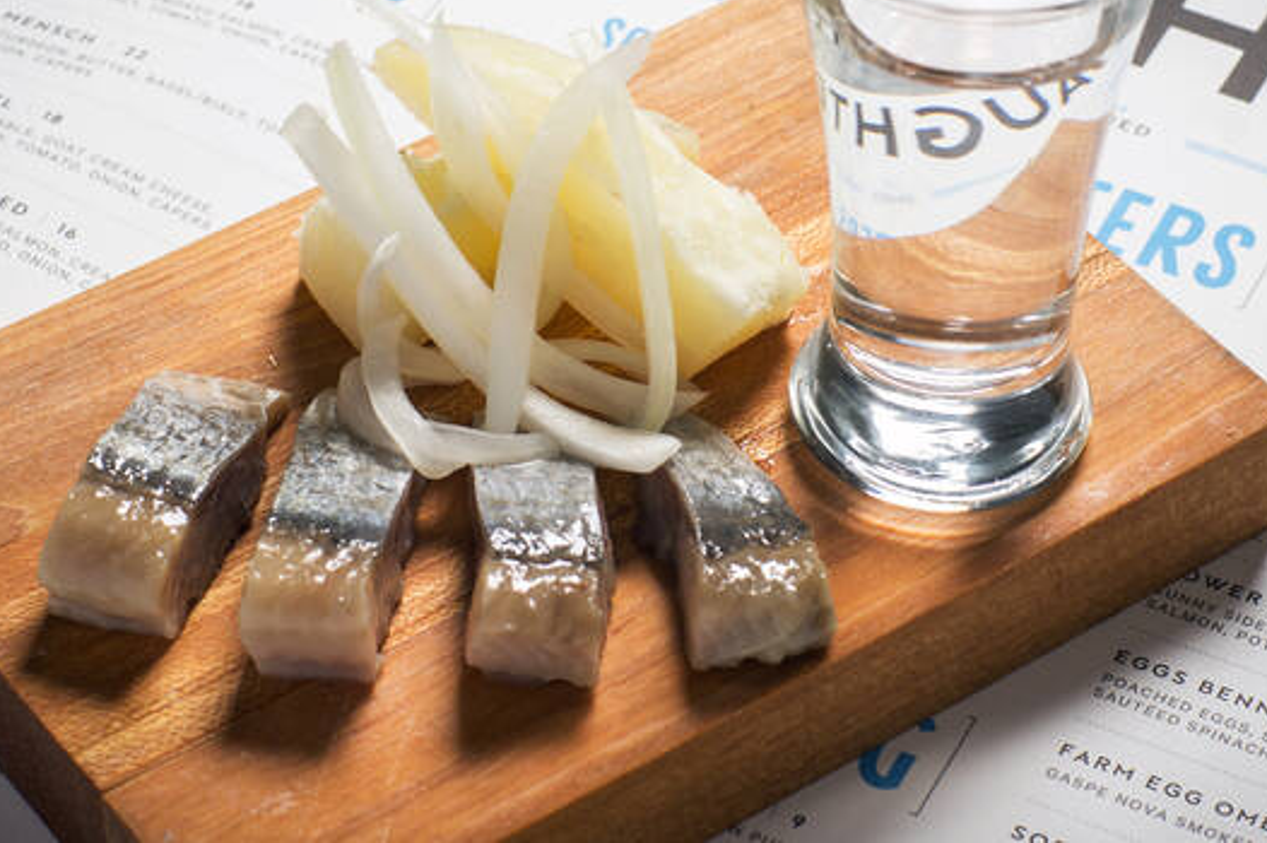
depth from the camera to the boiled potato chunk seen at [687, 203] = 42.6 centimeters
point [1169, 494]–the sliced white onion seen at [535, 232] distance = 8.9 centimeters
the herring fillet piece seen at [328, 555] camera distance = 39.0 centimeters
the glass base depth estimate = 41.6 centimeters
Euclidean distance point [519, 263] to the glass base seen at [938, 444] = 5.9 centimeters
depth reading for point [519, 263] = 41.2 centimeters
